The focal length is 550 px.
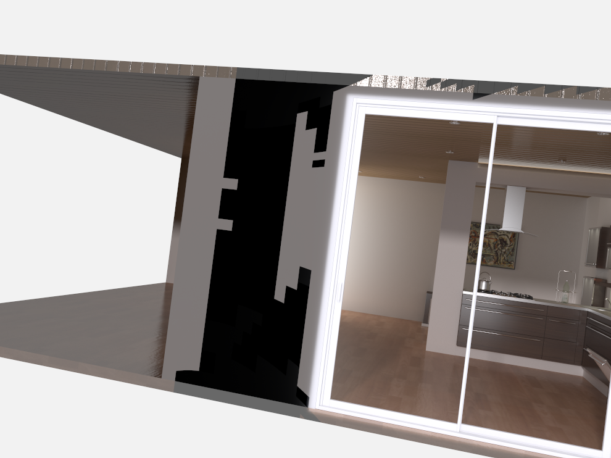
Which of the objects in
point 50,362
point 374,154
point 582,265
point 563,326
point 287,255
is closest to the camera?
point 287,255

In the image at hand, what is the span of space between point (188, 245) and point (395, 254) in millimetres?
6536

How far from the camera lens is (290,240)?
4626 mm

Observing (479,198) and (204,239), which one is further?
(479,198)

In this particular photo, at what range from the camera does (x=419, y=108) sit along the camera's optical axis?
14.6ft

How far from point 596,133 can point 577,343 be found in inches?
128

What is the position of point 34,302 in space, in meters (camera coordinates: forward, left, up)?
(7.71, 3.81, -1.03)

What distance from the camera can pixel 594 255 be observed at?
8.02m

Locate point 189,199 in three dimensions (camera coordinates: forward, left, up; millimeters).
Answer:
(4854, 1030, 260)

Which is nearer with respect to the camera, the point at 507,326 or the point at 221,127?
the point at 221,127

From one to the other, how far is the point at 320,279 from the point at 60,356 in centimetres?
261

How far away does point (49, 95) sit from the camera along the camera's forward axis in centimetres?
666

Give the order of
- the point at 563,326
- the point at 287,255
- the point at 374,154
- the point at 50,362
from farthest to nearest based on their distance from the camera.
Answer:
the point at 374,154 > the point at 563,326 > the point at 50,362 > the point at 287,255

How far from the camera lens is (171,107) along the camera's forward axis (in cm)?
644

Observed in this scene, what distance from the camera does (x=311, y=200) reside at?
4.60 m

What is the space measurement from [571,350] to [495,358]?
3.18ft

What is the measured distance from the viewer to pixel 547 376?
6.96 meters

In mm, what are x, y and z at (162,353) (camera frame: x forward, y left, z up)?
(5706, 1492, -1299)

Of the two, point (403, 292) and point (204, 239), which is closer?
point (204, 239)

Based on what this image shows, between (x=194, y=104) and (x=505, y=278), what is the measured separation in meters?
6.89

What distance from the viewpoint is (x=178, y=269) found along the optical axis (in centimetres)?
485

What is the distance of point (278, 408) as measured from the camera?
4.60 m

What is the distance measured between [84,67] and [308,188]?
2465 mm
